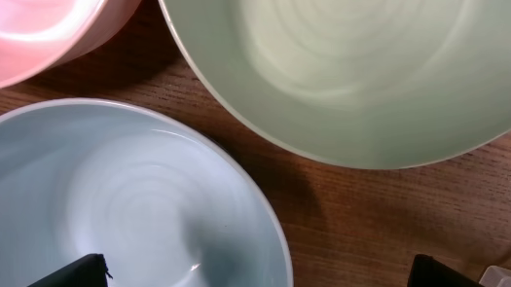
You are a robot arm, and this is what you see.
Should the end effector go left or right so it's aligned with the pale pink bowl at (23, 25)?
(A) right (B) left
B
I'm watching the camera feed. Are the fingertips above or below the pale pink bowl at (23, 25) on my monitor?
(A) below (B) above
A
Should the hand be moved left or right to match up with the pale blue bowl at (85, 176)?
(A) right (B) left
B
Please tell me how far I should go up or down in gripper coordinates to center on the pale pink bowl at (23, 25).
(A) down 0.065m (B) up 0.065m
B
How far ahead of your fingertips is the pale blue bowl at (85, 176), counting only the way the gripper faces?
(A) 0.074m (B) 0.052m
B
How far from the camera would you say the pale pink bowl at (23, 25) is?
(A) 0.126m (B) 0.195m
A
